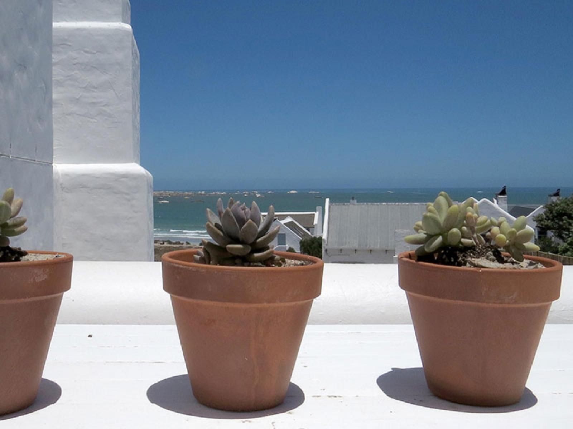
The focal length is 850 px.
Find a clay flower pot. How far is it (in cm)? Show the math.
Position in the image: (240, 326)
Edges: (235, 267), (248, 410)
Size in the image = √((248 − 235)² + (410 − 267)²) = 144 px
True size ≈ 17.0 cm
Distance from the camera = focal length × true size ÷ size in the image = 850 × 17.0 ÷ 144 = 100.3 cm
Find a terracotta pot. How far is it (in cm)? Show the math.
Position in the image: (478, 326)
Edges: (406, 251), (525, 381)
Size in the image = √((525 − 406)² + (381 − 251)²) = 176 px
True size ≈ 21.2 cm
Distance from the camera = focal length × true size ÷ size in the image = 850 × 21.2 ÷ 176 = 102.4 cm
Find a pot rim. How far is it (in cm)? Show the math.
Position in the image: (477, 270)
Edges: (399, 260), (561, 269)
Size in the image = √((561 − 399)² + (269 − 260)²) = 162 px
True size ≈ 20.5 cm
Distance from the camera = focal length × true size ÷ size in the image = 850 × 20.5 ÷ 162 = 107.6 cm
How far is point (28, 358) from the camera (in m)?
0.995
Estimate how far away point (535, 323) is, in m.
1.020
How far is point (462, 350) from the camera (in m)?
1.020
